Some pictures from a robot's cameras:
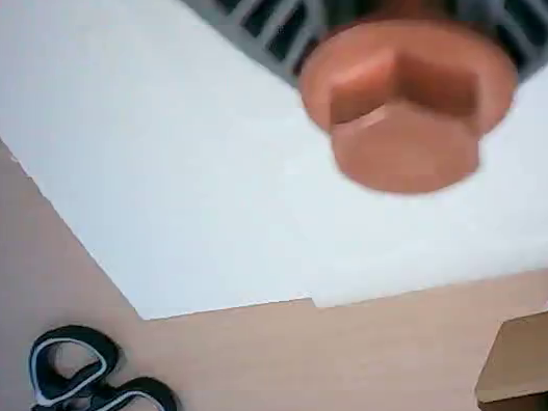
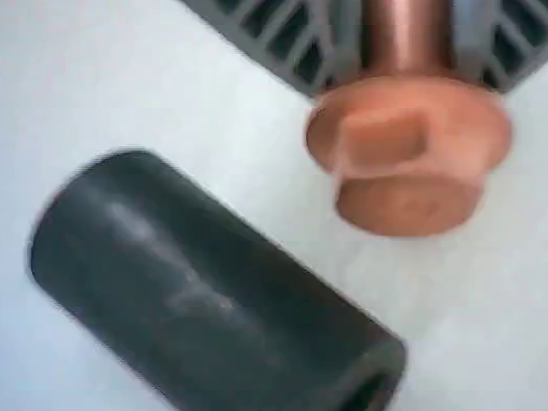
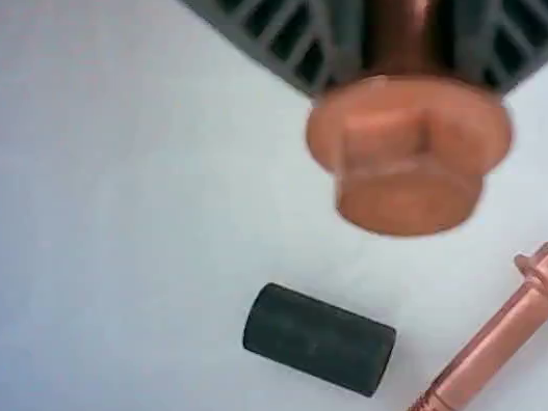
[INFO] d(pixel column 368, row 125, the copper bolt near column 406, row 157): 0.7 cm.
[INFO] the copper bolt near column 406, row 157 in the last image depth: 6.6 cm.
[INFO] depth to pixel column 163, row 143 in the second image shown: 11.3 cm.
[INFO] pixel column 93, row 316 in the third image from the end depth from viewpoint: 24.5 cm.
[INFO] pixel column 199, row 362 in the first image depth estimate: 25.1 cm.
